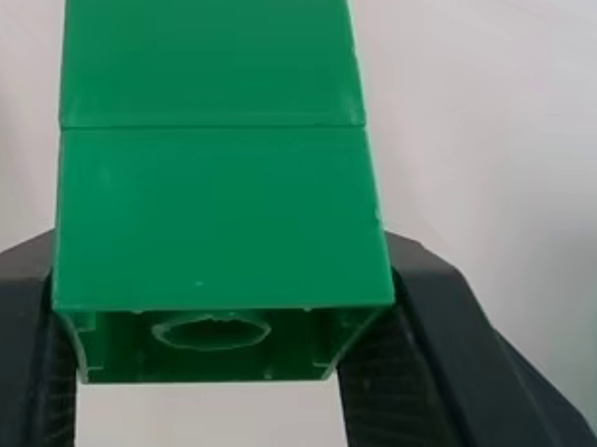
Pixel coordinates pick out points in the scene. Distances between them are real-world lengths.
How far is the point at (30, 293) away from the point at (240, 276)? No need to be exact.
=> Around 2 centimeters.
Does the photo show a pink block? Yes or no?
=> No.
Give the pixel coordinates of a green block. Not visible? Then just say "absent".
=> (211, 178)
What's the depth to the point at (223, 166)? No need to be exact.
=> It's about 8 centimeters away.
